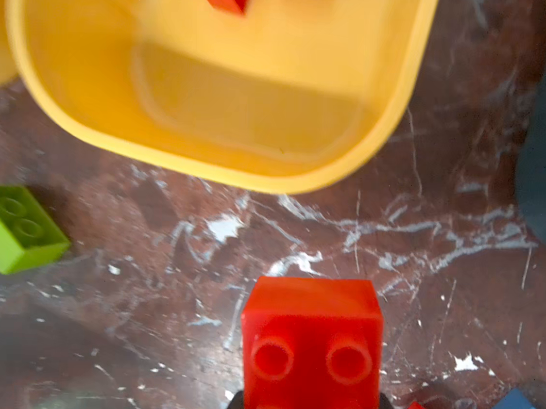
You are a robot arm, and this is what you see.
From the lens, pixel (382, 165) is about 178 millimeters away.
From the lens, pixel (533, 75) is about 159 millimeters away.
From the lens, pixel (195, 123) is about 196 millimeters away.
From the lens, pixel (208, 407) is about 208 millimeters away.
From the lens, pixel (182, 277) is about 209 millimeters away.
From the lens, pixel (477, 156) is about 167 millimeters away.
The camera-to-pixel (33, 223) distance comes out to 216 millimeters.
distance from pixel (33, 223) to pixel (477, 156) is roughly 262 millimeters
